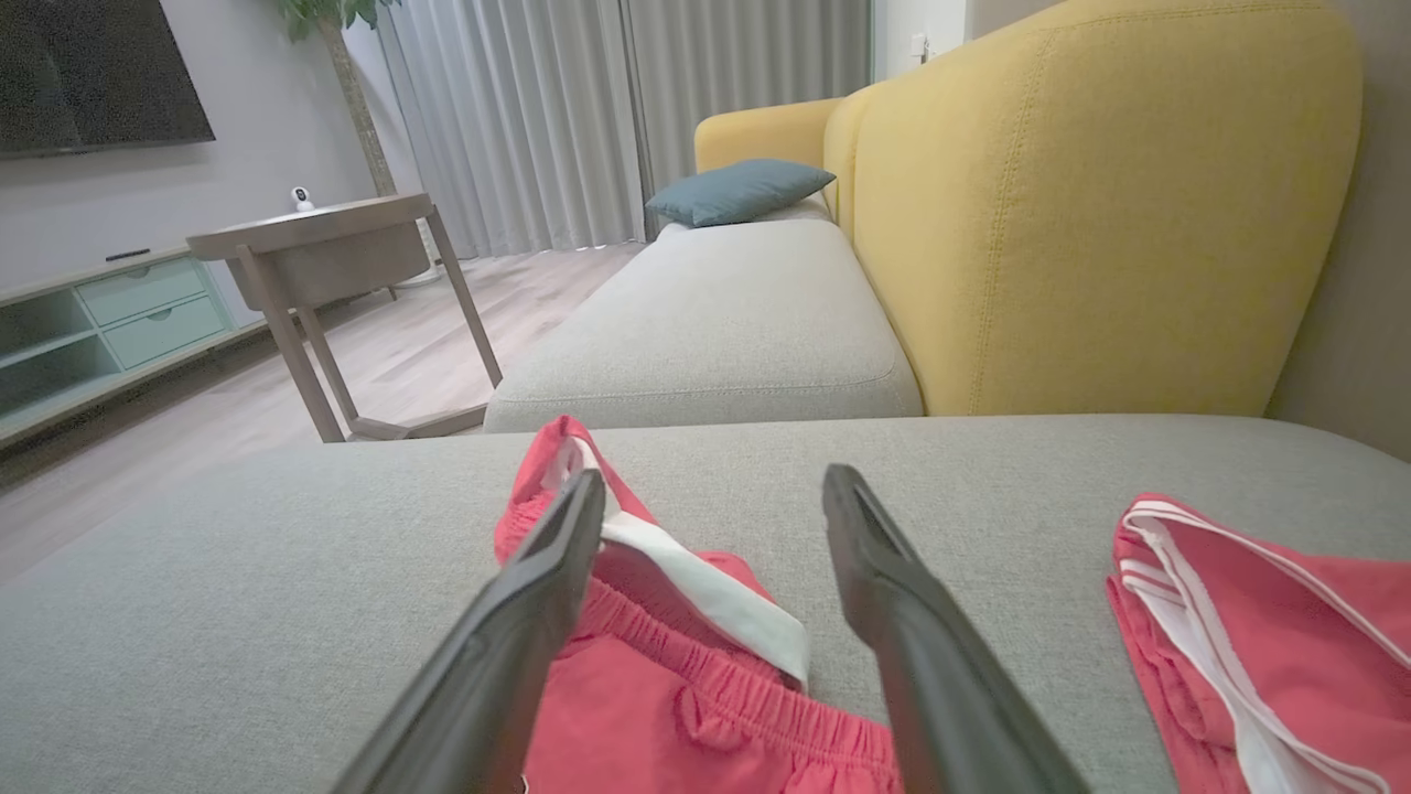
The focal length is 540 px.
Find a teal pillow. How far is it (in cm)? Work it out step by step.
Location: (746, 189)
Edge pixels: (662, 214), (819, 169)
Apparent size = sqrt((819 - 662)**2 + (214 - 169)**2) = 163 px
Actual size ~ 51.2 cm
Depth = focal length * actual size / apparent size = 540 * 51.2 / 163 = 169.6 cm
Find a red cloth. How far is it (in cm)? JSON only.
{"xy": [674, 715], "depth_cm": 18.1}
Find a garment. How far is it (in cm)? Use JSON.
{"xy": [1266, 630], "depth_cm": 20.8}
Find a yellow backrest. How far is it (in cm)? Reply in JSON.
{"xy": [1095, 169], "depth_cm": 43.1}
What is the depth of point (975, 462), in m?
0.374
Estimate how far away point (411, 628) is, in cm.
29.6
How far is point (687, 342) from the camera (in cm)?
71.6
